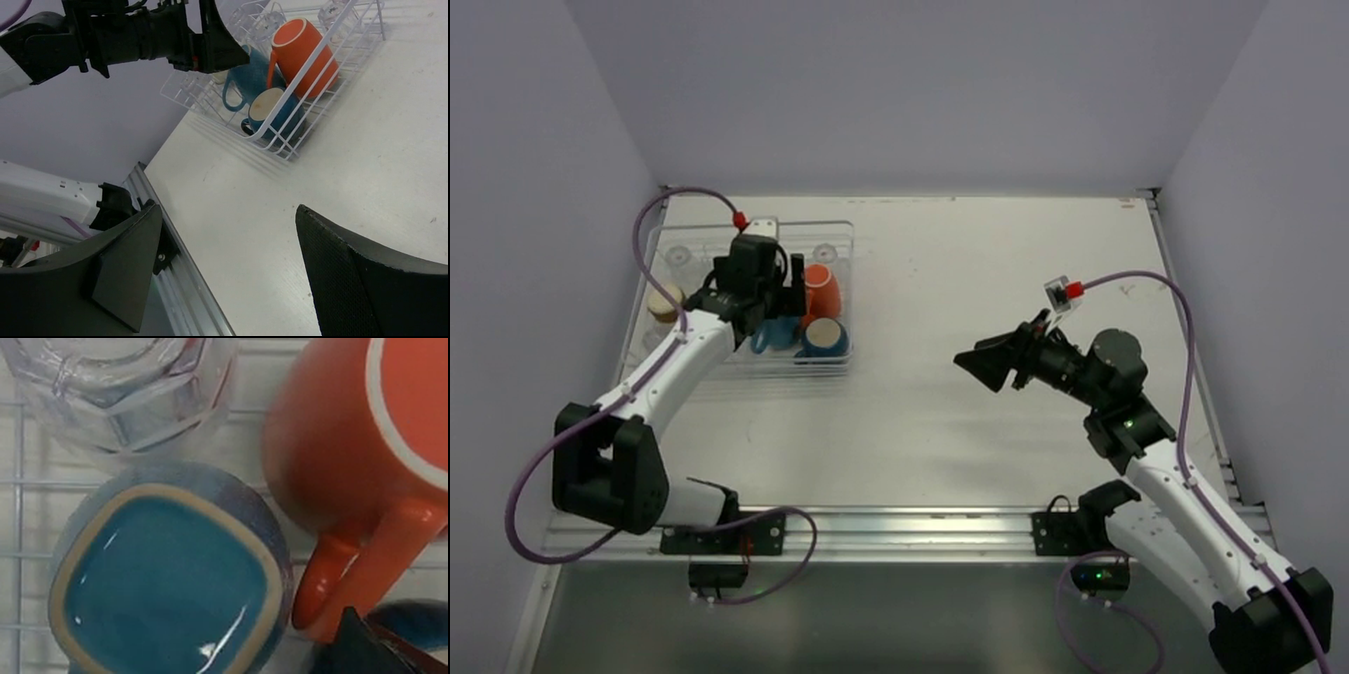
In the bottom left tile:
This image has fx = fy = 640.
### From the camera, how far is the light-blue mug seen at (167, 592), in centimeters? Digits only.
14.6

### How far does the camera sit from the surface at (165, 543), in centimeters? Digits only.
14.7

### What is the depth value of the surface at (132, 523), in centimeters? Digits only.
14.8

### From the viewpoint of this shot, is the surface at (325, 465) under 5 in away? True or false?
False

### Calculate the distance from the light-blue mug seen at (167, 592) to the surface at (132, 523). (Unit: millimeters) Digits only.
18

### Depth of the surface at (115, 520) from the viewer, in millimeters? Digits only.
148

